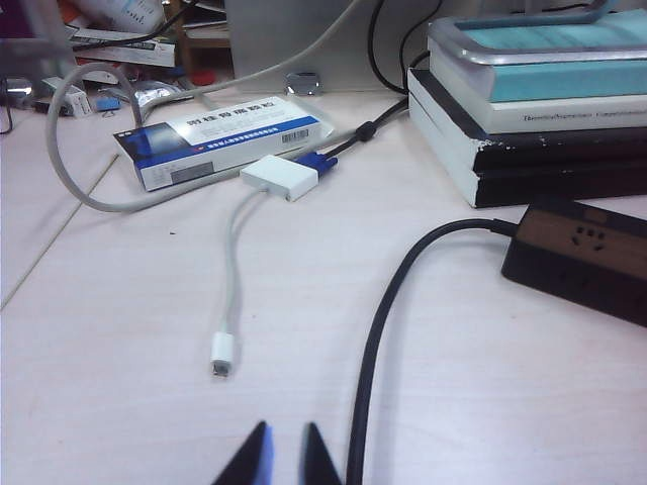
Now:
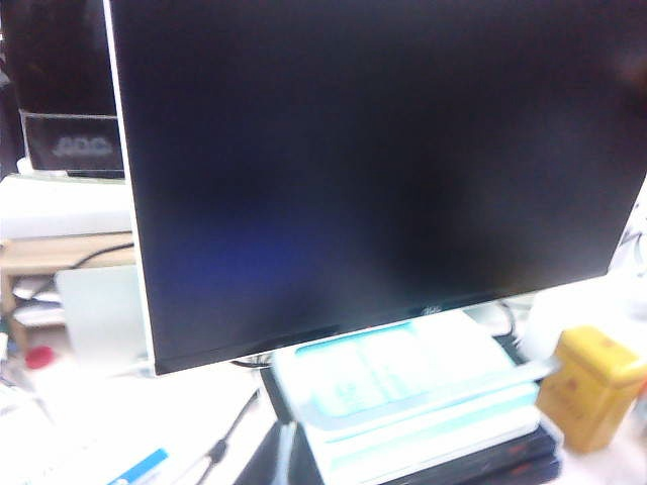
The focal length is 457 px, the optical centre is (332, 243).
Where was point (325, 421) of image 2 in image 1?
[489, 50]
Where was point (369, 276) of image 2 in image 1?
out of view
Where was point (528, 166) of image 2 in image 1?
out of view
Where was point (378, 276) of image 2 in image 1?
out of view
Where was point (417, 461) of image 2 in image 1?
[597, 108]
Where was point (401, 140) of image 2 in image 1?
out of view
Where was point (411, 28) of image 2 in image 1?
out of view
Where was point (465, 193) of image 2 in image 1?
out of view
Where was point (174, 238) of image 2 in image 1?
out of view
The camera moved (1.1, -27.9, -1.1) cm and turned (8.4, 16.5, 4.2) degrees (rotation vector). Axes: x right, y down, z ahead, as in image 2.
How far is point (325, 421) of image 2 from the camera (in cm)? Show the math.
In image 1: (489, 50)
Lens distortion: small
Corrected for the turn = (489, 50) rotated by (-8.4, -16.5, -4.2) degrees = (337, 127)
Shift in y = 127 - 421 = -294 px
Pixels from centre = 127 - 243 = -116 px
Depth = (focal length * move down - pixels from centre * move ahead) / shift = (457 * (-27.9) - (-116) * (-1.1)) / (-294) = (-12750.3 - 127.6) / (-294) = -12877.9 / (-294) = 43.8 cm
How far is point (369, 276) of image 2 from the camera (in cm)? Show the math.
In image 1: out of view, so can't triangulate
Depth by eye: about 41.8 cm
